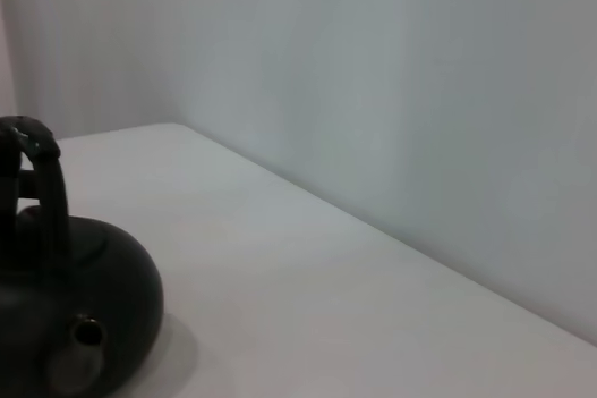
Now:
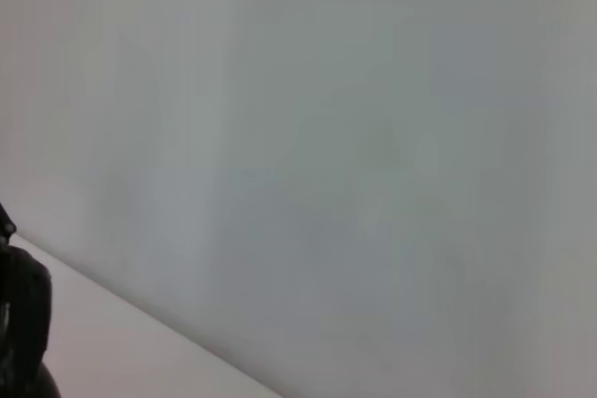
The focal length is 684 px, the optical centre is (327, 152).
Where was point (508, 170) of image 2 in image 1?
out of view
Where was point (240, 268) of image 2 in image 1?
[429, 158]
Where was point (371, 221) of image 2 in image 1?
[575, 102]
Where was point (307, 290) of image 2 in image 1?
[502, 178]
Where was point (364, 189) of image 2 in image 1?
[567, 69]
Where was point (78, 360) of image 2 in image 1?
[282, 245]
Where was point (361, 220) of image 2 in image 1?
[564, 102]
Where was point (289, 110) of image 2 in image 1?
out of view
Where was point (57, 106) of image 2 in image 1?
[239, 10]
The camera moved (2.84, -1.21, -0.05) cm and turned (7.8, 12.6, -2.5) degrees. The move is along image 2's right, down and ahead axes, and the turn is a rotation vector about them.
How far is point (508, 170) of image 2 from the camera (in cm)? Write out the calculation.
Same point in image 1: out of view, so can't triangulate
Estimated depth ~ 39.1 cm
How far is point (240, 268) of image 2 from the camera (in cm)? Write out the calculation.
Same point in image 1: (429, 158)
Lens distortion: small
Corrected for the turn = (429, 158) rotated by (-7.8, -12.6, 2.5) degrees = (275, 253)
Disparity in x = 275 - 240 = 35 px
Pixels from centre = 275 - 327 = -52 px
Depth = (focal length * move right - pixels from centre * move ahead) / disparity = (684 * 2.84 - (-52) * (-0.05)) / 35 = (1942.56 - 2.6) / 35 = 1939.96 / 35 = 55.4 cm
